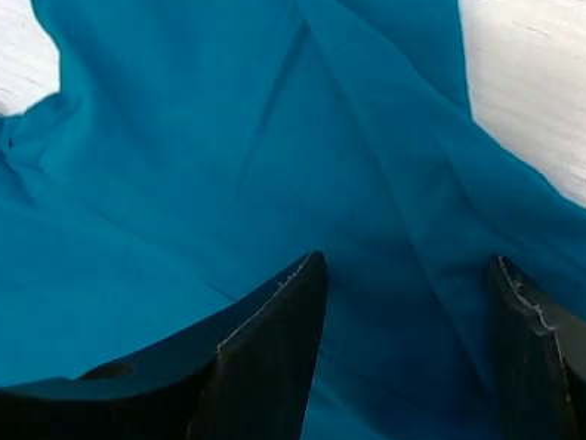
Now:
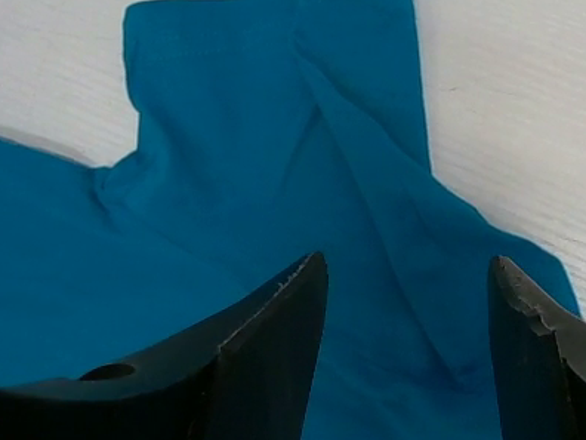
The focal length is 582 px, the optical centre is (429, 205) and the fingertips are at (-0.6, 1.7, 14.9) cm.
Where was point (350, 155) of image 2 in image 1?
[354, 94]
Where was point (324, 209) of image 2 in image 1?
[319, 172]
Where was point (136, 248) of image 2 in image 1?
[60, 227]
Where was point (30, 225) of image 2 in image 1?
out of view
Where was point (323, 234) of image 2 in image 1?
[318, 209]
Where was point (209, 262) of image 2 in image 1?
[158, 248]
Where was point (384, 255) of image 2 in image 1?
[405, 238]
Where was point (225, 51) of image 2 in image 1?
out of view
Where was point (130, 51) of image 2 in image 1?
out of view
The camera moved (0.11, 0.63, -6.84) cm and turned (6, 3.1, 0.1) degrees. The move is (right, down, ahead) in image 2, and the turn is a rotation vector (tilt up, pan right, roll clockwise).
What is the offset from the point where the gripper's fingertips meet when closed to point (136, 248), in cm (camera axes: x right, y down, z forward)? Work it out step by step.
In image 1: (60, 227)
Lens distortion: small
Corrected for the turn = (60, 227) rotated by (-6, -3.1, -0.1) degrees = (10, 291)
Shift in x = 10 - 136 = -126 px
Pixels from centre = 10 - 429 = -419 px
Depth = (focal length * move right - pixels from centre * move ahead) / shift = (582 * 0.11 - (-419) * (-6.84)) / (-126) = (64.02 - 2865.96) / (-126) = -2801.94 / (-126) = 22.2 cm
Right of the camera = (x - centre x) * depth / focal length = (136 - 429) * 22.2 / 582 = -11.2 cm
Down from the camera = (y - centre y) * depth / focal length = (248 - 205) * 22.2 / 582 = 1.6 cm
Offset = (right, down, depth) - fingertips = (-11.2, 1.6, 22.2) - (-0.6, 1.7, 14.9) = (-10.6, -0.1, 7.3) cm
Between the fingers? no
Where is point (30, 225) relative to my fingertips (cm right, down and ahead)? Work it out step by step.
In image 1: out of view, so can't triangulate
Estimated depth ~ 22.4 cm
Right of the camera ~ -15.6 cm
Down from the camera ~ 0.8 cm
Offset = (right, down, depth) - fingertips = (-15.6, 0.8, 22.4) - (-0.6, 1.7, 14.9) = (-15.0, -0.9, 7.5) cm
Between the fingers? no
